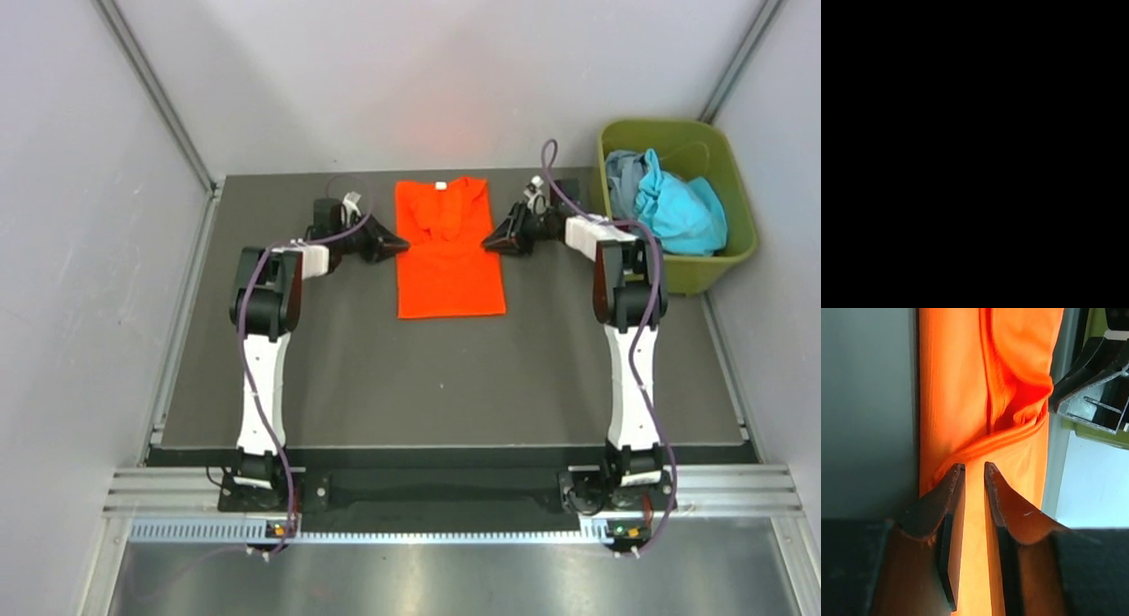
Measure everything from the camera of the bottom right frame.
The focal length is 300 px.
How far apart are the fingertips and the orange t-shirt at (1006,336)? Roughly is fine. -> 7 cm
